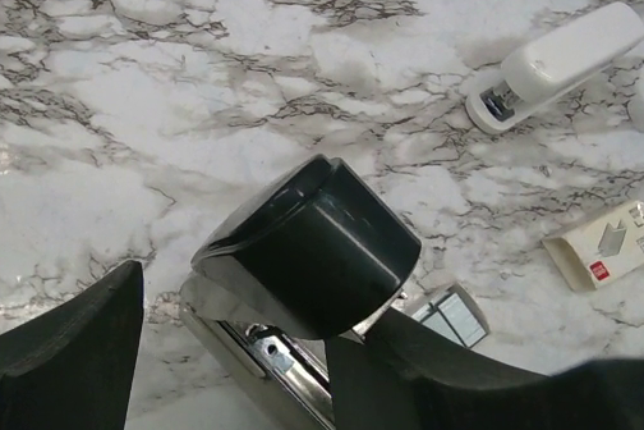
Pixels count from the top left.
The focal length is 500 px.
- What's the forward offset of the small white staple box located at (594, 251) from the fingertips along the tool axis?
[1] 2.5 inches
[2] 8.4 inches
[3] 4.6 inches
[4] 1.4 inches
- 1
- Which way must you shift to be aligned with the small white staple box: left or right?
[1] right
[2] left
- 1
